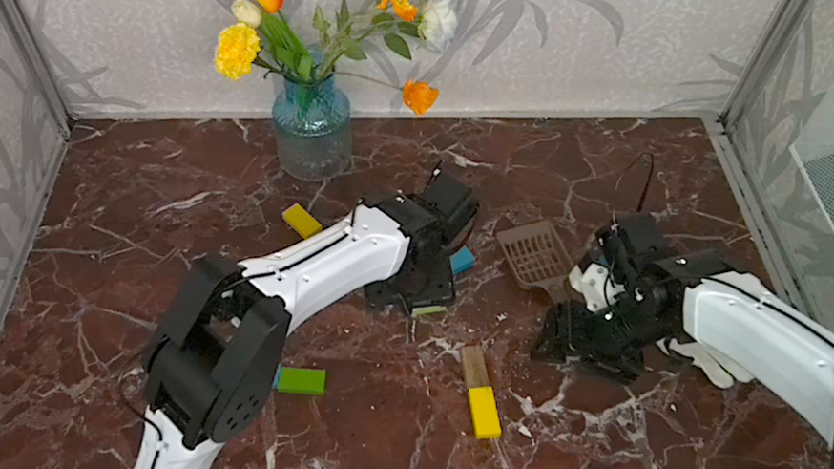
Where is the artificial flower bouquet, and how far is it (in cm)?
(253, 40), 92.4 cm
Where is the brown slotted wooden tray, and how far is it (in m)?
(539, 258), 1.052 m
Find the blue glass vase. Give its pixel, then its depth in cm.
(312, 121), 105.9 cm
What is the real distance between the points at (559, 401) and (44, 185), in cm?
90.0
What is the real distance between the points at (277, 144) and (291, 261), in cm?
55.3
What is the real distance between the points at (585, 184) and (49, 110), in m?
0.919
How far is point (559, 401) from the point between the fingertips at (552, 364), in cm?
7.2
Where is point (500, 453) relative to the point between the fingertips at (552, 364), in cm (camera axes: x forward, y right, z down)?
-0.5, -6.5, 10.9
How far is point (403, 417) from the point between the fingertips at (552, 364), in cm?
20.0
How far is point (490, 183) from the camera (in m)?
1.144
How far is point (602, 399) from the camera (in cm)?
91.0
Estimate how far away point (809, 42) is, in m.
1.079
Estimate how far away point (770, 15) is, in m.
1.117
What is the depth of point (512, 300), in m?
1.008
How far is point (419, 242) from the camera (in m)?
0.700
